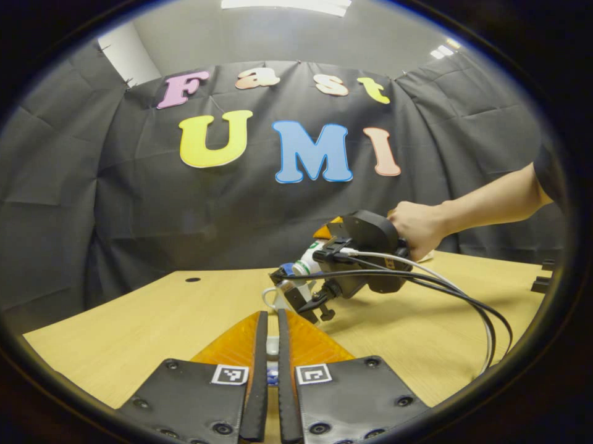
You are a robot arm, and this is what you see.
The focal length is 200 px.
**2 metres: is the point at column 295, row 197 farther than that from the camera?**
no

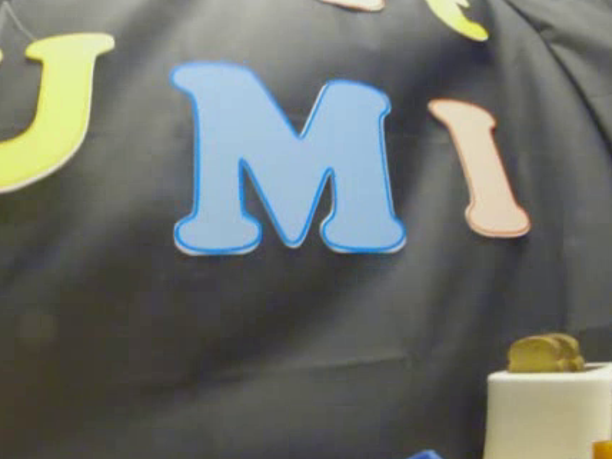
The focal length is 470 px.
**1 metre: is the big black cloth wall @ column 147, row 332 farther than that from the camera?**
no

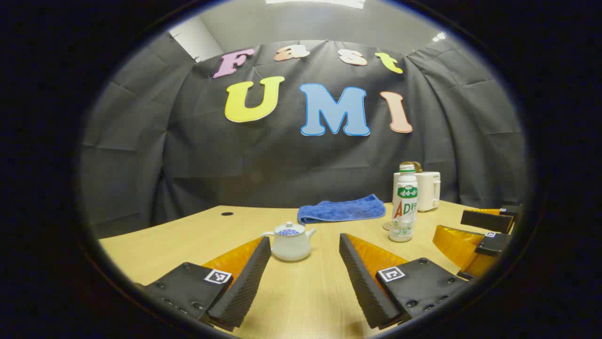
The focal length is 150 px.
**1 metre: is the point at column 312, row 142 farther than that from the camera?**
no

